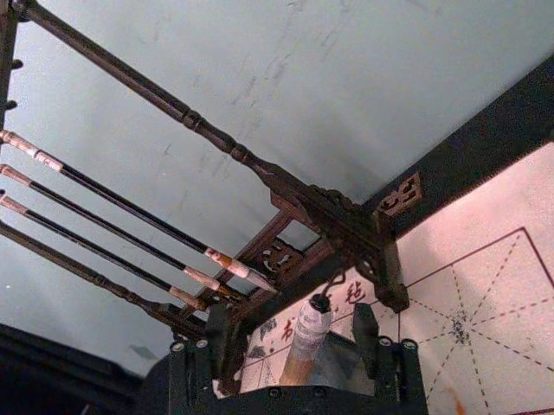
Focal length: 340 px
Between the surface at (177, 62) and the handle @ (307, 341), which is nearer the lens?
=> the handle @ (307, 341)
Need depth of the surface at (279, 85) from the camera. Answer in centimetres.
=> 32.7 cm
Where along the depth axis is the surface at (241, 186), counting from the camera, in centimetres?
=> 42.0 cm
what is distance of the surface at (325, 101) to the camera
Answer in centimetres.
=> 33.0 cm
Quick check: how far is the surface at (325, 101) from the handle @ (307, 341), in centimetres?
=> 24.1 cm
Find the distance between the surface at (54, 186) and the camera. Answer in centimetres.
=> 46.6 cm
